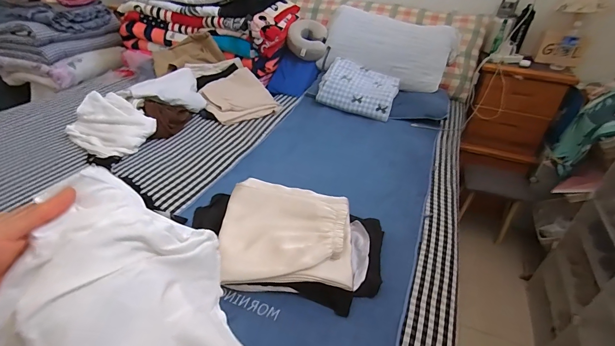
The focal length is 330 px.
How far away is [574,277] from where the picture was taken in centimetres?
145.7

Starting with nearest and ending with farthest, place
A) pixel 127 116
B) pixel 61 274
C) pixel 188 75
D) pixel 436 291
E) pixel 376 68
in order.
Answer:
pixel 61 274
pixel 436 291
pixel 127 116
pixel 188 75
pixel 376 68

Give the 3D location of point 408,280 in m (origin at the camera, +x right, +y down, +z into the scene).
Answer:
(0.258, 0.273, 0.852)

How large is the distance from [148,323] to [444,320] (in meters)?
0.727

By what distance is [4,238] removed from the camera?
0.253 meters

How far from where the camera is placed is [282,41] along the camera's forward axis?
182.4cm

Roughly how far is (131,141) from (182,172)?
248 millimetres

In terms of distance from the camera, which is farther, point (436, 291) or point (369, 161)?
point (369, 161)

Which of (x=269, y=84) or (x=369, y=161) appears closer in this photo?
(x=369, y=161)

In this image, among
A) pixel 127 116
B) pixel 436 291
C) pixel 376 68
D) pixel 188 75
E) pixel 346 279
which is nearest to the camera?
pixel 346 279

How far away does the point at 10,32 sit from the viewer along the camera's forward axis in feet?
6.774

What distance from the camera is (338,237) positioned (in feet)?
2.649

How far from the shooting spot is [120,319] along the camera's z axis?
0.822 feet

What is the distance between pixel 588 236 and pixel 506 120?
2.233 ft

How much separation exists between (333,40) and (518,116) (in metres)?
1.076

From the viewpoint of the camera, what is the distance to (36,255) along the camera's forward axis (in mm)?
257

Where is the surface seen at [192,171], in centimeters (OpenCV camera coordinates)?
(-40.1, -0.4, 117.0)

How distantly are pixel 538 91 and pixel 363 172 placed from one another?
118.3 cm

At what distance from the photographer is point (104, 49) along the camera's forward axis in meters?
2.276

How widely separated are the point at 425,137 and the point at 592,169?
0.683 meters

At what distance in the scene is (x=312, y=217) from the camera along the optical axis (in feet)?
2.782

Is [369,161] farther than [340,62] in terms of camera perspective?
No

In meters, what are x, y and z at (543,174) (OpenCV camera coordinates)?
(1.317, 0.006, 1.865)
